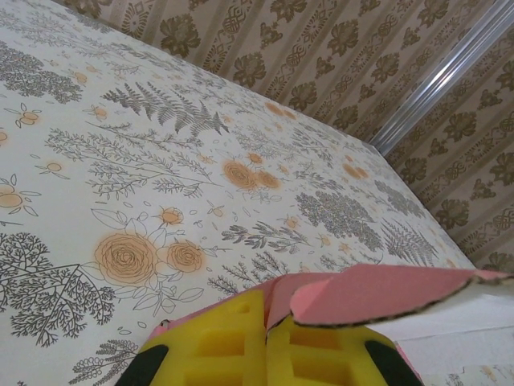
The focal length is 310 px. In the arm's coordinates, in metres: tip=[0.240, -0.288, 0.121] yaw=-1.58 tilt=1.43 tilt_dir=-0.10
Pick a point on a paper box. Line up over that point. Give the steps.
Paper box: pixel (385, 293)
Where the gripper would land: below the picture
Offset right in the picture: about 0.000 m
Offset up in the picture: about -0.019 m (measured parallel to the ground, though from here the point appears above the landing spot)
Picture right, in the arm's axes = (cos(yaw), sin(yaw)) = (cos(-1.58), sin(-1.58)) = (-0.009, -1.000)
Picture up, in the arm's axes = (-sin(yaw), cos(yaw)) = (1.000, -0.009)
Move = offset right * picture right + offset up * picture up = 0.000 * (-0.009, -1.000) + (-0.019) * (1.000, -0.009) = (-0.019, 0.000) m
Target = tip + move = (0.240, -0.288) + (-0.019, 0.000) = (0.221, -0.288) m
Length of the move = sqrt((-0.019)^2 + 0.000^2) = 0.019 m
Lined up before the move (within 0.02 m)? 0.019 < 0.02, so yes
